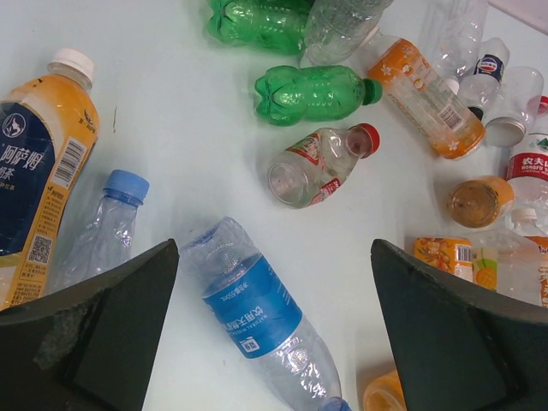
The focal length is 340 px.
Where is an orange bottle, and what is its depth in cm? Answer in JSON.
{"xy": [395, 63], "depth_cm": 41.2}
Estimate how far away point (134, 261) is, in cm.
11.7
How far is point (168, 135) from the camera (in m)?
0.324
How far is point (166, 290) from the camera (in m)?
0.137
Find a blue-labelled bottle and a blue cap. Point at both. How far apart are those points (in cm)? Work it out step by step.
Blue-labelled bottle: pixel (263, 320), depth ≈ 26.5 cm
Blue cap: pixel (122, 181), depth ≈ 26.9 cm
Difference across the image ≈ 15.8 cm
Depth difference = 26.9 - 26.5 = 0.4 cm
Distance = √(difference across the image² + depth difference²) = √(15.8² + 0.4²) = 15.8 cm
